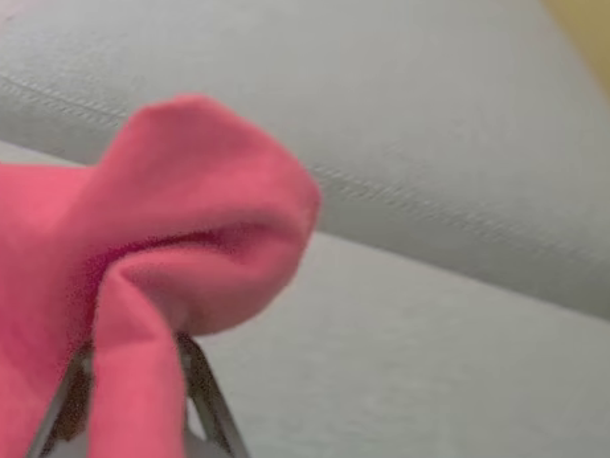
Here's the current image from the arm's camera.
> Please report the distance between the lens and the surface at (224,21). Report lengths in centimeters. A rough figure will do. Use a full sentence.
The surface at (224,21) has a depth from the camera of 55 centimeters.
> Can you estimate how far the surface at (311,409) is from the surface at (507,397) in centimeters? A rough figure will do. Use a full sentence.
Between the surface at (507,397) and the surface at (311,409), the distance is 8 centimeters.
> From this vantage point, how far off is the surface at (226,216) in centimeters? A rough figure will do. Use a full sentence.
The distance from the camera to the surface at (226,216) is 9 centimeters.
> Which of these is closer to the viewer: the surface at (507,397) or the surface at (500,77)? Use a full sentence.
Of the surface at (500,77) and the surface at (507,397), the one nearer the lens is the surface at (507,397).
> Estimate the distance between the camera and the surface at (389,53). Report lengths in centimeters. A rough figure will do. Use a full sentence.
The depth of the surface at (389,53) is 58 centimeters.
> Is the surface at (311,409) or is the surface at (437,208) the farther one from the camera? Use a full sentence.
Between the surface at (311,409) and the surface at (437,208), the object deeper in the scene is the surface at (437,208).
